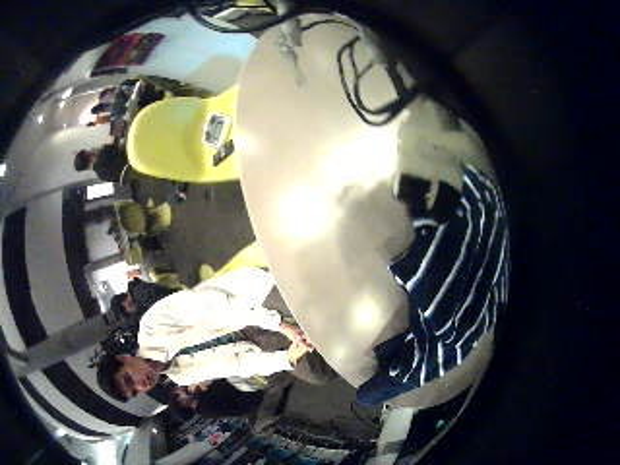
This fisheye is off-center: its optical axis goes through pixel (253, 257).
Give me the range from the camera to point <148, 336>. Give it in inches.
17.4 in
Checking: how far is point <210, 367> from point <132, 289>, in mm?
1106 mm
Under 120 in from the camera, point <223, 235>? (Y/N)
Y
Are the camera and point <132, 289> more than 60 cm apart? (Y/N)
Y
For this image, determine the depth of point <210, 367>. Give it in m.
0.551 m
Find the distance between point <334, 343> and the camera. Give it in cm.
18.1 cm
